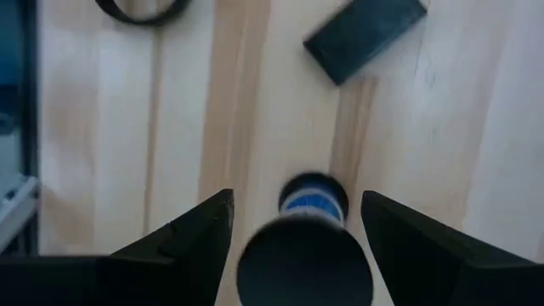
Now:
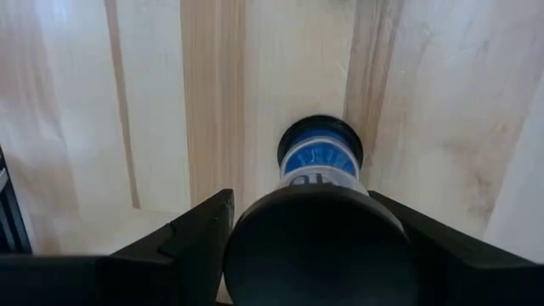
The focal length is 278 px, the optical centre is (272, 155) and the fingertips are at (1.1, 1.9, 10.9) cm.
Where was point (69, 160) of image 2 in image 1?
[94, 196]
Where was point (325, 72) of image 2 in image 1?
[315, 141]
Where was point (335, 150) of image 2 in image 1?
[325, 200]
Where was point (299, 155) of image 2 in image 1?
[296, 201]
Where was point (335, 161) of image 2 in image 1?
[324, 206]
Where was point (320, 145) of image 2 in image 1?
[313, 196]
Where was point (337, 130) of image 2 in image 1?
[327, 185]
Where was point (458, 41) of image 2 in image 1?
[415, 125]
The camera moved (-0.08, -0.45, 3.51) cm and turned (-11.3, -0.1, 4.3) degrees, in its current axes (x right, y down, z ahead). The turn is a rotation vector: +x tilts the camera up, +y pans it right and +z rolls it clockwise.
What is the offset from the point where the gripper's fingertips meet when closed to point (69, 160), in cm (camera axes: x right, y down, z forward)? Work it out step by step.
Match in image 1: (94, 196)
Lens distortion: small
Corrected for the turn = (94, 196) rotated by (11.3, 0.1, -4.3) degrees = (99, 154)
Disparity in x = 99 − 69 = 30 px
Pixels from centre = 99 − 272 = -173 px
Depth = (focal length × move right − pixels from centre × move ahead) / disparity = (278 × (-0.08) − (-173) × 3.51) / 30 = (-22.24 − (-607.23)) / 30 = 584.99 / 30 = 19.5 cm
Right of the camera ≈ -14.4 cm
Down from the camera ≈ 0.4 cm
Offset = (right, down, depth) − fingertips = (-14.4, 0.4, 19.5) − (1.1, 1.9, 10.9) = (-15.5, -1.5, 8.6) cm
If I closed now, would that point be between the fingertips? no
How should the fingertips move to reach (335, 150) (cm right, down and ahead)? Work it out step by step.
Match in image 1: (325, 200)
Lens distortion: small
Corrected for the turn = (325, 200) rotated by (11.3, 0.1, -4.3) degrees = (326, 141)
Disparity in x = 326 − 335 = -9 px, too small to triangulate
Depth ≈ 13.2 cm
Right of the camera = (x − centre x) × depth / focal length = (335 − 272) × 13.2 / 278 = 3.0 cm
Down from the camera = (y − centre y) × depth / focal length = (150 − 155) × 13.2 / 278 = -0.2 cm
Offset = (right, down, depth) − fingertips = (3.0, -0.2, 13.2) − (1.1, 1.9, 10.9) = (1.9, -2.1, 2.3) cm
If I closed now, would that point be between the fingertips? no
